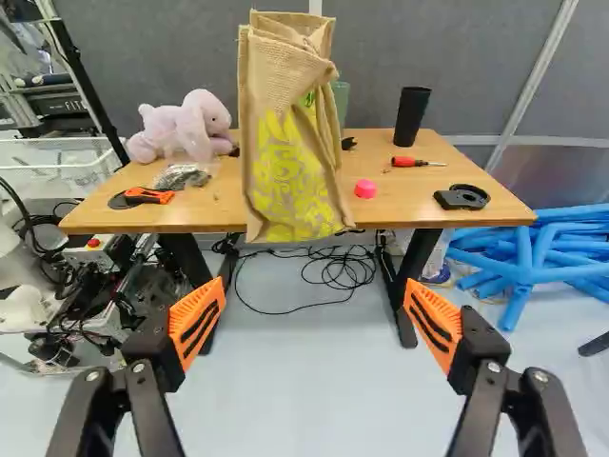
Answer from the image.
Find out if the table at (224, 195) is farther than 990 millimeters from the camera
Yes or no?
No
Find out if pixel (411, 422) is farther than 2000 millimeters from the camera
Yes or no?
No
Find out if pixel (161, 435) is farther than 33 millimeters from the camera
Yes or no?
Yes
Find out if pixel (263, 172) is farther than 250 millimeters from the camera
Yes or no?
Yes
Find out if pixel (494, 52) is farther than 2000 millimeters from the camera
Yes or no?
No
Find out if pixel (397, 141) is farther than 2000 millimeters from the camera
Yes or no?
No
